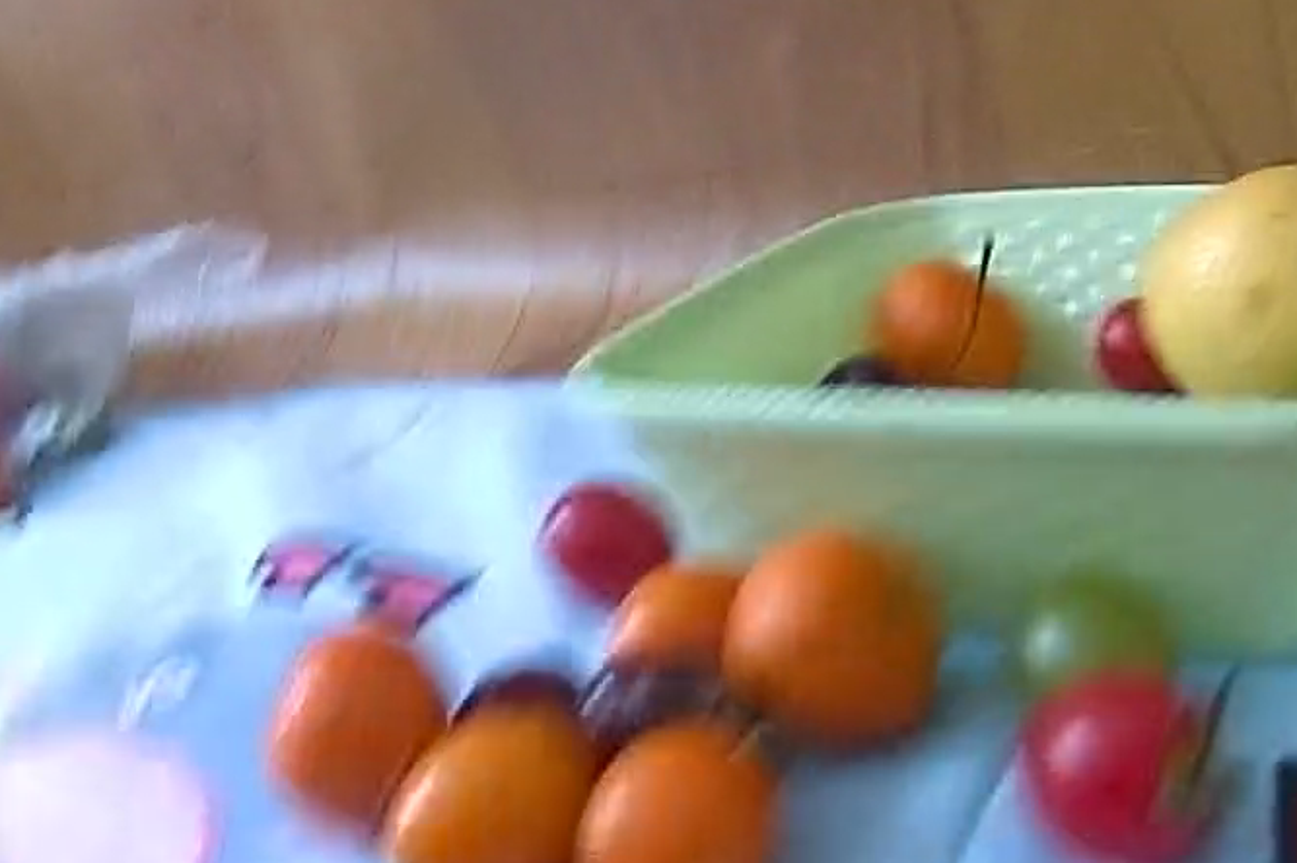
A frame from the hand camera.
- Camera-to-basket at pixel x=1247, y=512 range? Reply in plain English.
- Seen from the camera, the basket at pixel x=1247, y=512 lies at a depth of 20.8 centimeters.
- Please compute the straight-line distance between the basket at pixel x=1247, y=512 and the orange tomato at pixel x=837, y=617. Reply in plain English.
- A string stretched from the basket at pixel x=1247, y=512 to the orange tomato at pixel x=837, y=617 would measure 6.9 centimeters.
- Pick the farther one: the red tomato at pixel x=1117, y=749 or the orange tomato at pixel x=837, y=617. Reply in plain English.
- Given the red tomato at pixel x=1117, y=749 and the orange tomato at pixel x=837, y=617, the farther one from the lens is the orange tomato.
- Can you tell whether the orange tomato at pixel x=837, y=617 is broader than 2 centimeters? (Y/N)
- Y
